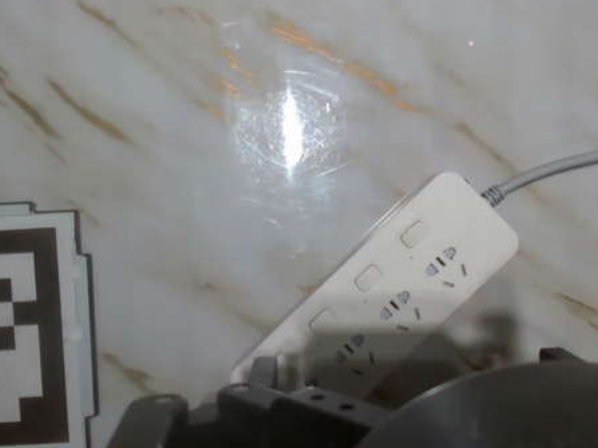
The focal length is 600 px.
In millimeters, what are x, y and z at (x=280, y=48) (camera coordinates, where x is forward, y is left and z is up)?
(428, 13, 124)

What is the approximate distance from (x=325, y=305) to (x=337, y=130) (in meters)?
0.12

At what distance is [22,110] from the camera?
16.89 inches

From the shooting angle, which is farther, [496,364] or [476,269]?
[496,364]

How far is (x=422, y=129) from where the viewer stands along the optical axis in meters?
0.43

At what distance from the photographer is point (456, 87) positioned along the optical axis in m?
0.43

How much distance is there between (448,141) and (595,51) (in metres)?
0.12

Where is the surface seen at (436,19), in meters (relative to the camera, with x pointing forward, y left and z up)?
(0.426, -0.097, 0.144)

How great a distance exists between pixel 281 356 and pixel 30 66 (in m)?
0.27

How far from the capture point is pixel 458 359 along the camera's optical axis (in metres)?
0.43

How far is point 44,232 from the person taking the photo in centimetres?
42.7

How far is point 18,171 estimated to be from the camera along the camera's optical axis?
1.410 feet

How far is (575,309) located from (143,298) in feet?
1.01

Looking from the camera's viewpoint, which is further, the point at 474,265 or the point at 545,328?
the point at 545,328

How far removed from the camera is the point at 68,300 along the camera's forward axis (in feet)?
1.40

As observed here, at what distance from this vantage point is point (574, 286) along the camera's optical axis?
431 millimetres

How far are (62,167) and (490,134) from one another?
303mm

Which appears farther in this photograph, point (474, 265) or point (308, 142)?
point (308, 142)

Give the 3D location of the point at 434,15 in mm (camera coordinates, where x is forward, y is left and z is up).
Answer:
(426, -95, 147)

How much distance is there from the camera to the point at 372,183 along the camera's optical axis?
430mm

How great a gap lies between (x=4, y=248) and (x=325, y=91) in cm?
25.1
